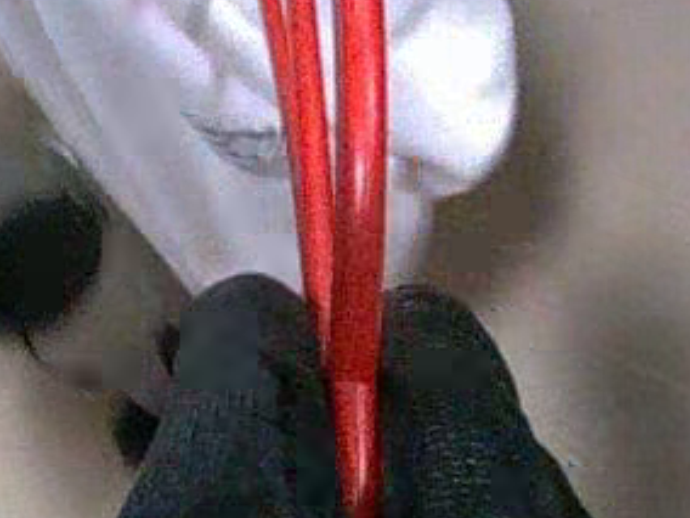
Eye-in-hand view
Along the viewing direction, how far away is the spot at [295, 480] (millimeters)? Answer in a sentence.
From where the picture was taken, the spot at [295, 480] is about 63 mm away.
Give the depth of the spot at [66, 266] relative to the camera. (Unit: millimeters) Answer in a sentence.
From where the picture was taken, the spot at [66, 266] is about 468 mm away.
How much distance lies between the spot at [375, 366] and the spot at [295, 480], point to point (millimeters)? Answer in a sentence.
The direct distance between the spot at [375, 366] and the spot at [295, 480] works out to 16 mm.
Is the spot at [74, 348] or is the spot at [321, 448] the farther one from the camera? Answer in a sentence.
Of the spot at [74, 348] and the spot at [321, 448], the more remote from the camera is the spot at [74, 348].
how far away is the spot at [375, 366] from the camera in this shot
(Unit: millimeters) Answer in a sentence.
The spot at [375, 366] sits 77 mm from the camera.
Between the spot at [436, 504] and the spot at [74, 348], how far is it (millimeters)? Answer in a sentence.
The distance separating the spot at [74, 348] and the spot at [436, 504] is roughly 467 mm.
